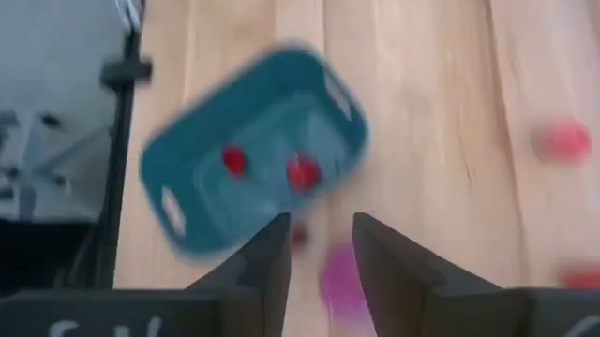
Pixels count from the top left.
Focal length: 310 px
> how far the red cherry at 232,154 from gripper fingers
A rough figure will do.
17 cm
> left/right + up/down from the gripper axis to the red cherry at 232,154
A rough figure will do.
left: 7 cm; down: 2 cm
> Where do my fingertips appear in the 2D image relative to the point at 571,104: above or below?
below
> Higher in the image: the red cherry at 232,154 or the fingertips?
the red cherry at 232,154
